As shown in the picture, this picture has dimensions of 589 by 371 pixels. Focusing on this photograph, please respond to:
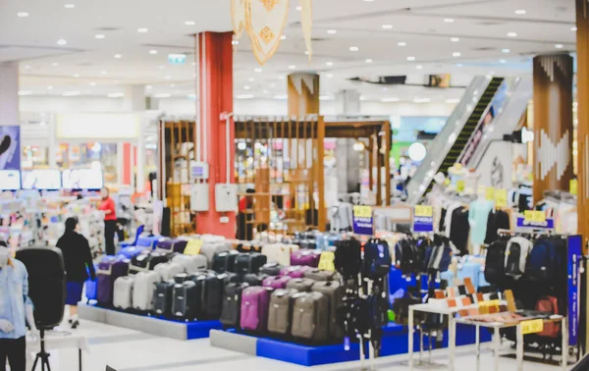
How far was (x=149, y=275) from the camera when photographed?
38.7 feet

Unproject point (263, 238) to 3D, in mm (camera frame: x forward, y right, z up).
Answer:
(14352, -433, -735)

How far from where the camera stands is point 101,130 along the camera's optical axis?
24438mm

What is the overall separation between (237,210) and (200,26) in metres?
3.63

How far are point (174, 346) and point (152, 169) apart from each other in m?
20.4

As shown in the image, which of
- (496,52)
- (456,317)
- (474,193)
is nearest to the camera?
(456,317)

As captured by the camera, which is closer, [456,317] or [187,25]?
[456,317]

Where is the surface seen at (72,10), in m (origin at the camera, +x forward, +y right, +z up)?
(14.17, -3.07, 2.42)

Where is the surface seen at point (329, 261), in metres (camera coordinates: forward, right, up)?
(10.72, 0.36, -0.80)

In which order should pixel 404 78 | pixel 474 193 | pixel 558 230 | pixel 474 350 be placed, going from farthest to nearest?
1. pixel 404 78
2. pixel 474 193
3. pixel 558 230
4. pixel 474 350

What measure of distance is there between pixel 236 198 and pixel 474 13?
464cm

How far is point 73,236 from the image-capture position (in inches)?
464

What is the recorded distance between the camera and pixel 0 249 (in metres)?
7.37

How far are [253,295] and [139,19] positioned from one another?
6.58 m

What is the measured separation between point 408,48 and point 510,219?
5.09m

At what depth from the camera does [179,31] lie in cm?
1661

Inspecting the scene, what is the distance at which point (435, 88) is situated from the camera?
31.5m

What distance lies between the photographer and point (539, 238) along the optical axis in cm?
981

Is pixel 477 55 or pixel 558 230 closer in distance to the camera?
pixel 558 230

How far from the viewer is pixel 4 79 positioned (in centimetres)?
2123

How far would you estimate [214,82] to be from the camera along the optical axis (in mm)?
16391

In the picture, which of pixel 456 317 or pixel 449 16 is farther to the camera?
pixel 449 16

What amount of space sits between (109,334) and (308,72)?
13.4 meters
